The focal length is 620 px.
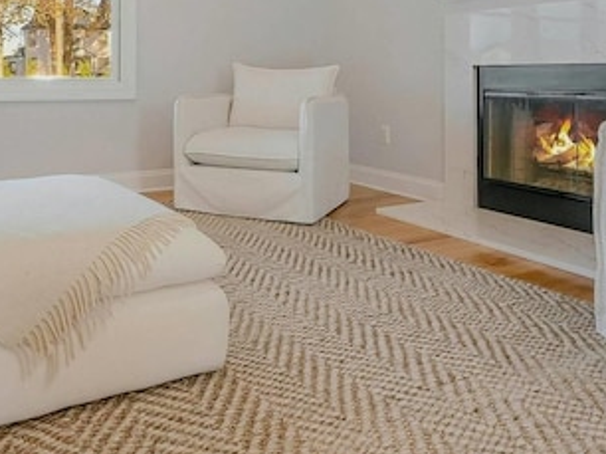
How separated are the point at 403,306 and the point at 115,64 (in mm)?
2578

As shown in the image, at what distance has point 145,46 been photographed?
146 inches

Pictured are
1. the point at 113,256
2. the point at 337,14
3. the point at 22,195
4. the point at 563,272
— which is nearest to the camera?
the point at 113,256

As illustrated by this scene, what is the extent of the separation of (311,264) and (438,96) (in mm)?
1685

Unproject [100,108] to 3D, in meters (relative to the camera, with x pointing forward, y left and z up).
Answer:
(3.64, 1.26, 0.73)

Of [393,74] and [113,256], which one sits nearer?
[113,256]

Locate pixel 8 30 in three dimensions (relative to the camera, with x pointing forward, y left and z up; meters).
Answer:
(3.34, 1.73, 1.14)

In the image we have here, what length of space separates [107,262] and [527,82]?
249 cm

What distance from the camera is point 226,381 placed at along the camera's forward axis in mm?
1487

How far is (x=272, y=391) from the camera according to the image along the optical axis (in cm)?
145

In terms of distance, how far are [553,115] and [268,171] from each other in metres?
1.41

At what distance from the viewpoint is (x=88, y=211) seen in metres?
1.42

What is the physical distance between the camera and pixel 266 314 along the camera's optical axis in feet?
6.19

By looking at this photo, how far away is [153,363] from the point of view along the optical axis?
1.39m

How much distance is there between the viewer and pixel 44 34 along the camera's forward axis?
3.46 metres

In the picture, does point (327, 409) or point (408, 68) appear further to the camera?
point (408, 68)

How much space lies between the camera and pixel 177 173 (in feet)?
10.7

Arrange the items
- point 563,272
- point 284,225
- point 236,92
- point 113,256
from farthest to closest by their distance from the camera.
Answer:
point 236,92, point 284,225, point 563,272, point 113,256

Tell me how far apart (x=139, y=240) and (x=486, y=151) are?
2.45 metres

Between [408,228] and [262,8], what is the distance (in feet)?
6.68

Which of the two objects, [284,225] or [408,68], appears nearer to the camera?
[284,225]

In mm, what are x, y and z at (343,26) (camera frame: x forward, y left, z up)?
(4210, -280, 1406)

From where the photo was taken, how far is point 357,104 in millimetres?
4209
